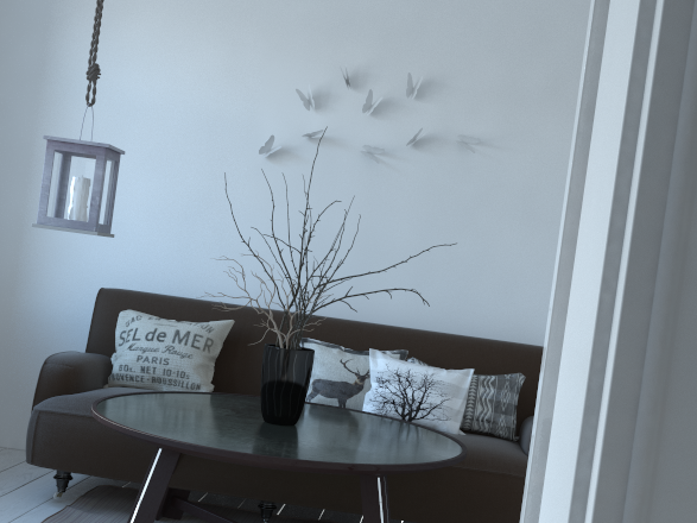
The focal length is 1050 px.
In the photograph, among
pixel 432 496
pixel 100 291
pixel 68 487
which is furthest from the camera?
pixel 100 291

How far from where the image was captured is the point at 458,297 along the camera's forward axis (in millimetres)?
4931

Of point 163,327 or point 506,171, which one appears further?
point 506,171

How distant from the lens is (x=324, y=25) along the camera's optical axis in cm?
501

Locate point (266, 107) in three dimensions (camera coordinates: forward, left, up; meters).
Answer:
(5.03, 0.39, 0.73)

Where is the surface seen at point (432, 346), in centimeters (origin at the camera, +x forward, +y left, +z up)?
(470, -38, -38)

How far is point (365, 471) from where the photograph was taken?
123 inches

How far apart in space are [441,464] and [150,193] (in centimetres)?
235

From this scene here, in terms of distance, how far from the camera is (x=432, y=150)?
495cm

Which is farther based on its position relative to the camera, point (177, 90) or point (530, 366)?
point (177, 90)

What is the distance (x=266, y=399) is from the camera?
3651 mm

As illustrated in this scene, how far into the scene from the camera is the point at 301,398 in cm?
366

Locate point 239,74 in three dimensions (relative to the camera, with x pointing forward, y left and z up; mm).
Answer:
(5039, 514, 882)

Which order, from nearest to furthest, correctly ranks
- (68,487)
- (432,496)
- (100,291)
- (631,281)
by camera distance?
(631,281)
(432,496)
(68,487)
(100,291)

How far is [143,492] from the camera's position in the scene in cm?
331

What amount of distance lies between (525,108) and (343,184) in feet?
3.03

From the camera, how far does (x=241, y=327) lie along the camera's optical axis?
187 inches

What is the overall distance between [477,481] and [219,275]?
1.73m

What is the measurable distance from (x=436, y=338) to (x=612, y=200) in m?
3.79

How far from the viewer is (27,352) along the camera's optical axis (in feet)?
16.8

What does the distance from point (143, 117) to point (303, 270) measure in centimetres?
105

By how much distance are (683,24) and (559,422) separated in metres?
0.43

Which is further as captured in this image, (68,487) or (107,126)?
(107,126)
